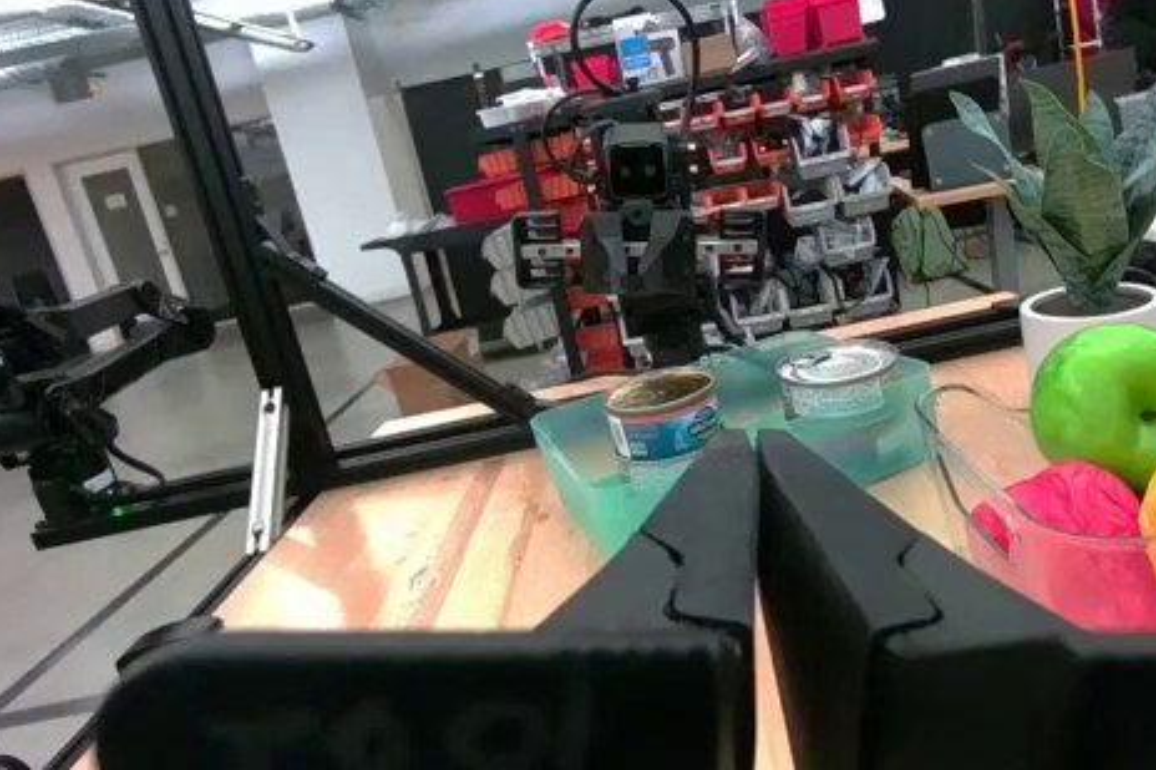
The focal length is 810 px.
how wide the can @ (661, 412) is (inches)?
3.1 inches
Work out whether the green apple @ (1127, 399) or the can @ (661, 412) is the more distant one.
The can
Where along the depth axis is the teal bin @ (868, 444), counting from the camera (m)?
0.543 meters
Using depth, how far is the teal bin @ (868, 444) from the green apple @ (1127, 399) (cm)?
21.0 centimeters
